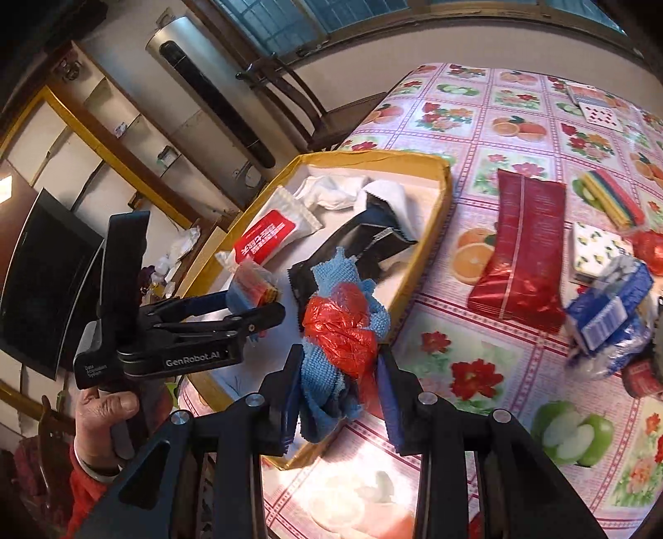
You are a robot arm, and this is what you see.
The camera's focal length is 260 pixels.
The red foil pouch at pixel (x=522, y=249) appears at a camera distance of 16.6 cm.
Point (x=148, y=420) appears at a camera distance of 13.4 cm.
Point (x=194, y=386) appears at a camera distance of 19.4 cm.
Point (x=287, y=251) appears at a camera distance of 29.8 cm.
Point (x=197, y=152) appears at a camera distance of 154.6 cm.
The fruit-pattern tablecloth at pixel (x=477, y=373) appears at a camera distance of 16.5 cm.
